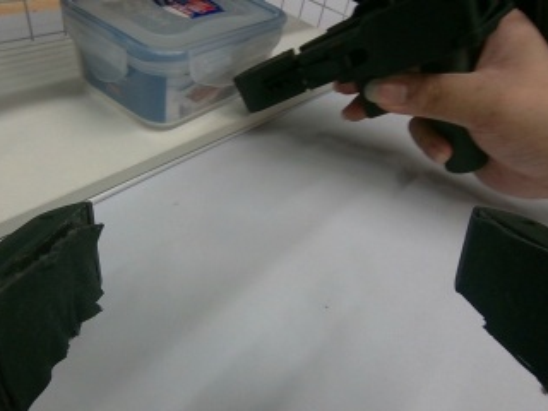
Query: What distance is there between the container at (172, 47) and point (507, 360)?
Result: ~225 mm
